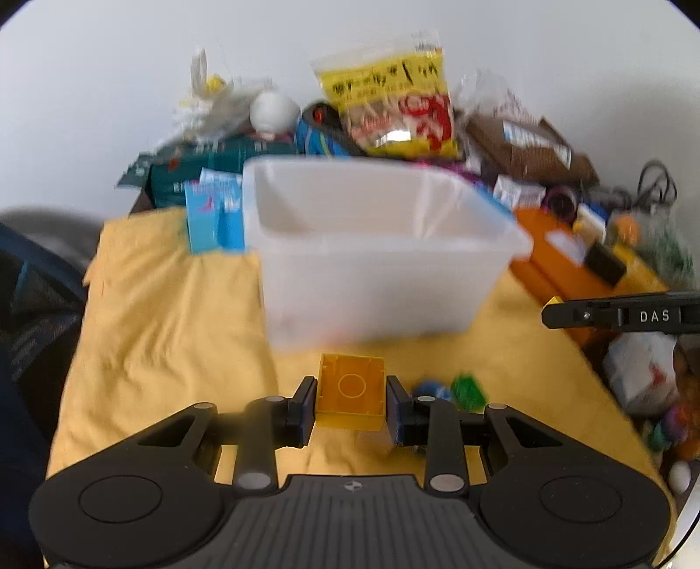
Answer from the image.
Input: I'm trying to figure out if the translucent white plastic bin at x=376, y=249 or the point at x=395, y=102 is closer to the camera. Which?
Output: The translucent white plastic bin at x=376, y=249
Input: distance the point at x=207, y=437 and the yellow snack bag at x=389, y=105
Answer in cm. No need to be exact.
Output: 63 cm
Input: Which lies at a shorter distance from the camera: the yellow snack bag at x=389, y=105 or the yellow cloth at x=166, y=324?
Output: The yellow cloth
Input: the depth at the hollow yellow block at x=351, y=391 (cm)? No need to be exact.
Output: 14 cm
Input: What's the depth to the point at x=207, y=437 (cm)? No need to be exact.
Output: 8 cm
